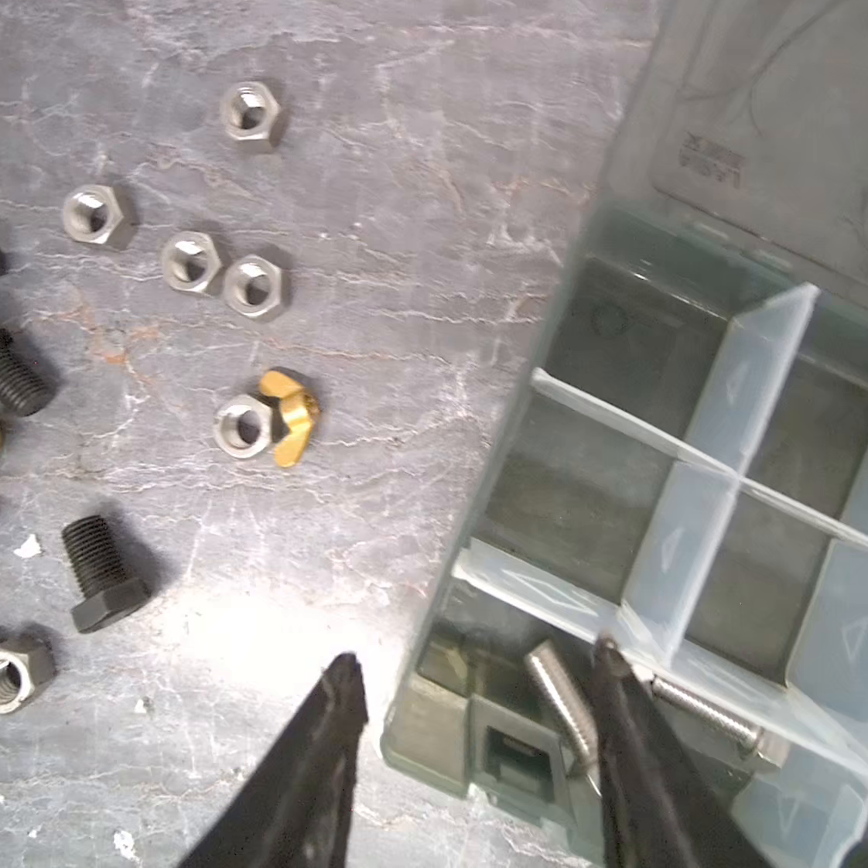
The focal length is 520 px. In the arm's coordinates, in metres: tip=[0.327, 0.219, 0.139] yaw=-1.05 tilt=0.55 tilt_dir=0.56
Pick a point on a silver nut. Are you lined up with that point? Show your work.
Silver nut: pixel (13, 672)
Going straight down, the gripper lands at: (485, 581)
Offset right in the picture ≈ -0.201 m
Offset up in the picture ≈ -0.052 m
Picture right, in the arm's axes = (cos(yaw), sin(yaw)) = (cos(-1.05), sin(-1.05)) = (0.498, -0.867)
Picture up, in the arm's axes = (-sin(yaw), cos(yaw)) = (0.867, 0.498)
Move = offset right × picture right + offset up × picture up = -0.201 × (0.498, -0.867) + (-0.052) × (0.867, 0.498) = (-0.145, 0.148) m
Goal = tip + move = (0.327, 0.219) + (-0.145, 0.148) = (0.182, 0.367) m
Distance to move = √((-0.145)² + 0.148²) = 0.207 m
Lined up (within 0.02 m)? 0.207 ≥ 0.02, so no
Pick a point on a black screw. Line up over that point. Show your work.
Black screw: pixel (116, 592)
Going straight down, the gripper lands at: (485, 581)
Offset right in the picture ≈ -0.146 m
Offset up in the picture ≈ -0.015 m
Picture right, in the arm's axes = (cos(yaw), sin(yaw)) = (cos(-1.05), sin(-1.05)) = (0.498, -0.867)
Picture up, in the arm's axes = (-sin(yaw), cos(yaw)) = (0.867, 0.498)
Move = offset right × picture right + offset up × picture up = -0.146 × (0.498, -0.867) + (-0.015) × (0.867, 0.498) = (-0.086, 0.119) m
Goal = tip + move = (0.327, 0.219) + (-0.086, 0.119) = (0.241, 0.338) m
Distance to move = √((-0.086)² + 0.119²) = 0.147 m
Lined up to begin with (within 0.02 m)? 0.147 ≥ 0.02, so no
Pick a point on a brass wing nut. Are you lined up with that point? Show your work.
Brass wing nut: pixel (296, 401)
Going straight down, the gripper lands at: (485, 581)
Offset right in the picture ≈ -0.078 m
Offset up in the picture ≈ 0.057 m
Picture right, in the arm's axes = (cos(yaw), sin(yaw)) = (cos(-1.05), sin(-1.05)) = (0.498, -0.867)
Picture up, in the arm's axes = (-sin(yaw), cos(yaw)) = (0.867, 0.498)
Move = offset right × picture right + offset up × picture up = -0.078 × (0.498, -0.867) + 0.057 × (0.867, 0.498) = (0.011, 0.096) m
Goal = tip + move = (0.327, 0.219) + (0.011, 0.096) = (0.338, 0.315) m
Distance to move = √(0.011² + 0.096²) = 0.097 m
Lined up (within 0.02 m)? 0.097 ≥ 0.02, so no
